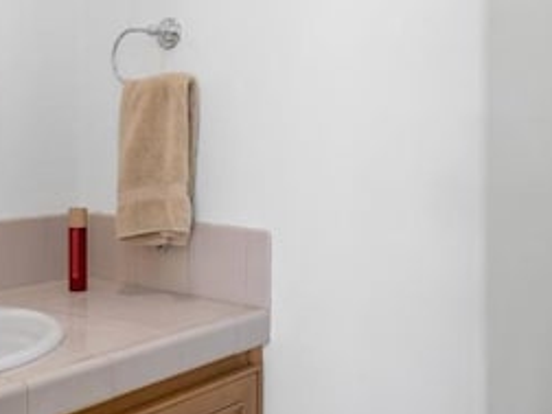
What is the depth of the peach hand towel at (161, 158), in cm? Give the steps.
Opposite edges: (159, 74), (153, 245)
Physical span: about 35.9 cm
Span in pixels = sqrt((159 - 153)^2 + (245 - 74)^2) = 171 px
Focal length: about 760 px
Depth = focal length * physical span / span in pixels = 760 * 35.9 / 171 = 159.6 cm
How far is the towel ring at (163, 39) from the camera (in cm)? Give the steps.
Opposite edges: (109, 68), (180, 23)
Physical span: about 18.4 cm
Span in pixels = sqrt((180 - 109)^2 + (68 - 23)^2) = 84 px
Depth = focal length * physical span / span in pixels = 760 * 18.4 / 84 = 166.5 cm
